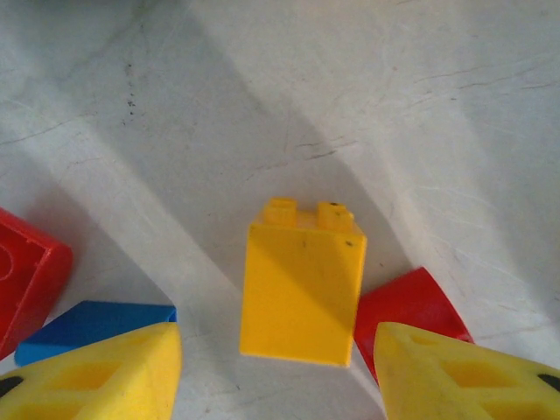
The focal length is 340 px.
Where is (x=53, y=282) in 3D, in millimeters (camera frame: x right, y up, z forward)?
(-78, -25, 120)

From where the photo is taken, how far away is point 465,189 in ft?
0.383

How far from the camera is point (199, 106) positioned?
0.391ft

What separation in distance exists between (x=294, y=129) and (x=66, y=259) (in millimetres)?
92

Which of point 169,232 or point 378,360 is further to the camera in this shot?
point 169,232

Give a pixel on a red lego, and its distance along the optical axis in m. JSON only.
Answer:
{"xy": [407, 302], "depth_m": 0.109}

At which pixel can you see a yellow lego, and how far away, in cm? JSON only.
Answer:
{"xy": [302, 289], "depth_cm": 9.4}

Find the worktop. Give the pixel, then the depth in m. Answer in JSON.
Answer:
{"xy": [367, 105], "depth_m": 0.115}

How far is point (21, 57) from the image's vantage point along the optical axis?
0.397 ft

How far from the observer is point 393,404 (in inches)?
3.15

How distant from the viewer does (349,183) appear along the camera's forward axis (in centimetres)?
11.9

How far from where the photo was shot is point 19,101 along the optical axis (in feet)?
0.406

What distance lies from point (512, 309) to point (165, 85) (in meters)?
0.146

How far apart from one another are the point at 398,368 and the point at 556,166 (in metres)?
0.091

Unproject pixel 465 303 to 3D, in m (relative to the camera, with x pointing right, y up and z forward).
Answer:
(0.069, -0.033, 0.123)

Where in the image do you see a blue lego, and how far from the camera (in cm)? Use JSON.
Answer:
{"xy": [92, 325], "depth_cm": 11.5}

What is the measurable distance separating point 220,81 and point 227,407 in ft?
0.408

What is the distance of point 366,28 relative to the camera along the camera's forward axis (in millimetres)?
111

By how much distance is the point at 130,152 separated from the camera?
0.123 meters

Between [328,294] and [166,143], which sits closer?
[328,294]

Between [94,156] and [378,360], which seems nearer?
[378,360]
